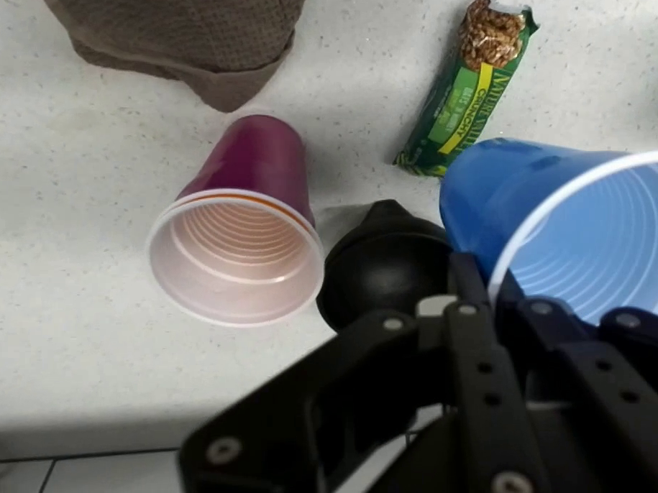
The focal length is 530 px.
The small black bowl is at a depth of 41.6 centimetres.
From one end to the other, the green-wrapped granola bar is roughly 12.0 centimetres.
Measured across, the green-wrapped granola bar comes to 4.2 centimetres.
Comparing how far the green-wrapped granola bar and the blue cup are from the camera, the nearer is the blue cup.
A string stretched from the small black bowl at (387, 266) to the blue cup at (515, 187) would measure 26.1 centimetres.
